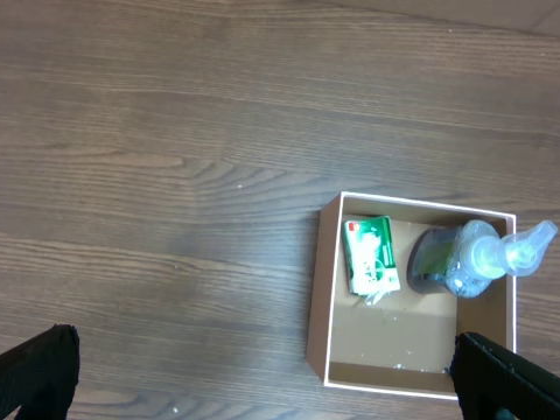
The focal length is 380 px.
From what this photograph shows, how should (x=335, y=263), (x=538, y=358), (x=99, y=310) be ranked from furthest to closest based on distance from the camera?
(x=538, y=358) → (x=99, y=310) → (x=335, y=263)

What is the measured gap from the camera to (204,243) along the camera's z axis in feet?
1.506

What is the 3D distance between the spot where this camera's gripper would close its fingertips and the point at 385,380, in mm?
337

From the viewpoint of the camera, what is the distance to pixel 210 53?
0.505 metres

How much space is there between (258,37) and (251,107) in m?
0.103

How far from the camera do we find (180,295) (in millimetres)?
445

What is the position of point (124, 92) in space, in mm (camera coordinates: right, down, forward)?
(-202, -152, 484)

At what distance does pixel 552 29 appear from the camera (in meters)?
0.551

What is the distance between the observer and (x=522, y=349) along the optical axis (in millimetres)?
472

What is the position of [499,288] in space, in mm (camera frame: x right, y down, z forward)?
(230, 82, 399)

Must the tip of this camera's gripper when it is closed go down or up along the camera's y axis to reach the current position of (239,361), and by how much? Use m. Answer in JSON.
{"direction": "down", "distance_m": 0.142}

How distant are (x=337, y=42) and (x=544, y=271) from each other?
408mm

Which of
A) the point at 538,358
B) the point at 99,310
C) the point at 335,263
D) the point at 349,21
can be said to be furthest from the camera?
the point at 349,21

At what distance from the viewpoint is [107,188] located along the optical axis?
0.460m

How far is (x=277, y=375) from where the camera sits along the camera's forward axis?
44.0 cm

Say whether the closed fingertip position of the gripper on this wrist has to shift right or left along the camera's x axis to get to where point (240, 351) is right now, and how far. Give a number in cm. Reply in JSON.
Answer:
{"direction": "left", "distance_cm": 4.3}

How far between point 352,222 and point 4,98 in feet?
1.522

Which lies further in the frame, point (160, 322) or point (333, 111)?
point (333, 111)

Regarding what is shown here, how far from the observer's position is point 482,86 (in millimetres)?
535

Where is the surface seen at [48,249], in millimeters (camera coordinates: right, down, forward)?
(-275, 46, 440)

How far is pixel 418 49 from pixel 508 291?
344 millimetres

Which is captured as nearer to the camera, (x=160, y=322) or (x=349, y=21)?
(x=160, y=322)

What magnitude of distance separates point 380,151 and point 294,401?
328 millimetres

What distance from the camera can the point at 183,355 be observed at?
0.434 m

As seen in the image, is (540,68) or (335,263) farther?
(540,68)

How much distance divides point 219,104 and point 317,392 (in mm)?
375

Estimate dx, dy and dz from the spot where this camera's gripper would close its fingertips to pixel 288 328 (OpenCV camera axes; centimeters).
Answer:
(1.3, 10.7, 35.5)
